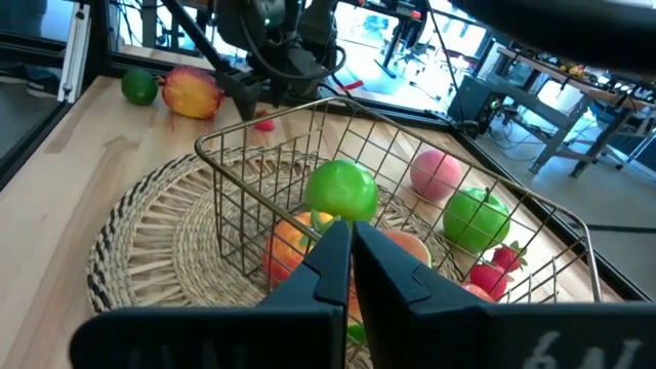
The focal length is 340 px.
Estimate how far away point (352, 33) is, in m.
4.314
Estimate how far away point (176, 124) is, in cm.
50.3
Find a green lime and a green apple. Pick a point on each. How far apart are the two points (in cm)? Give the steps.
Green lime: pixel (139, 87), depth: about 49.4 cm
Green apple: pixel (475, 219), depth: about 40.6 cm
Offset across the image: about 49.2 cm
Depth offset = 49.4 - 40.6 = 8.8 cm
Straight-line distance = sqrt(offset across the image^2 + depth offset^2) = sqrt(49.2^2 + 8.8^2) = 50.0 cm
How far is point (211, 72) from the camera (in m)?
0.671
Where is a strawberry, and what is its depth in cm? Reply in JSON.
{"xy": [486, 275], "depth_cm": 37.6}
